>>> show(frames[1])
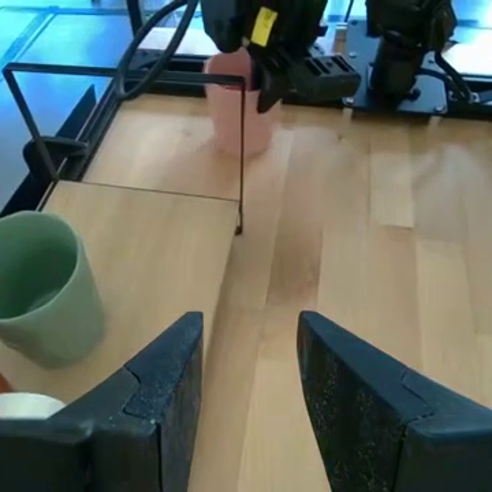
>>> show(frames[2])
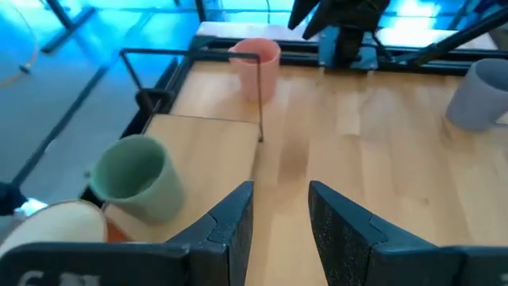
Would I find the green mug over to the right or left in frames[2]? Left
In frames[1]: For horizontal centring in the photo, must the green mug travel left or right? Right
